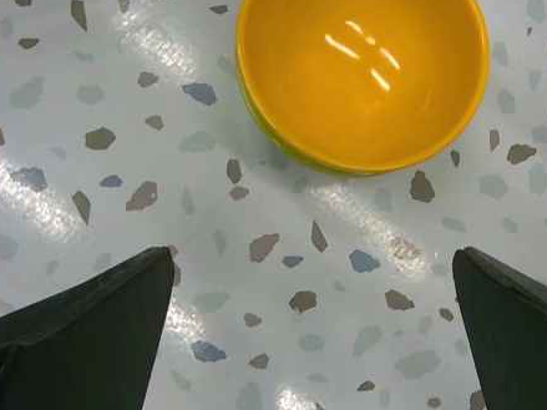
The depth of the yellow-orange bowl at x=361, y=44 is 251 mm.
The picture puts the spot at x=114, y=272 at a depth of 123 mm.
The spot at x=160, y=122 lies at a distance from the yellow-orange bowl at x=361, y=44 of about 118 mm.
